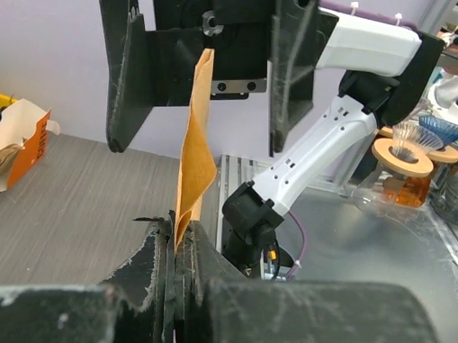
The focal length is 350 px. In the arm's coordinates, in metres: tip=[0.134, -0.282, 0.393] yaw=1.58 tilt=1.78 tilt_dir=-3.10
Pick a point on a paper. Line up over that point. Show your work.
Paper: pixel (197, 170)
Where the gripper would land: (177, 227)
Offset right in the picture ≈ 0.003 m
Offset up in the picture ≈ -0.007 m (measured parallel to the ground, though from here the point appears above the landing spot)
Picture right, in the arm's axes = (cos(yaw), sin(yaw)) = (cos(1.58), sin(1.58)) = (-0.009, 1.000)
Picture up, in the arm's axes = (-sin(yaw), cos(yaw)) = (-1.000, -0.009)
Move = offset right × picture right + offset up × picture up = 0.003 × (-0.009, 1.000) + (-0.007) × (-1.000, -0.009) = (0.007, 0.003) m
New position = tip + move = (0.134, -0.282) + (0.007, 0.003) = (0.141, -0.279) m
Length of the move = √(0.007² + 0.003²) = 0.008 m
Lined up before the move (within 0.02 m)? 0.008 < 0.02, so yes
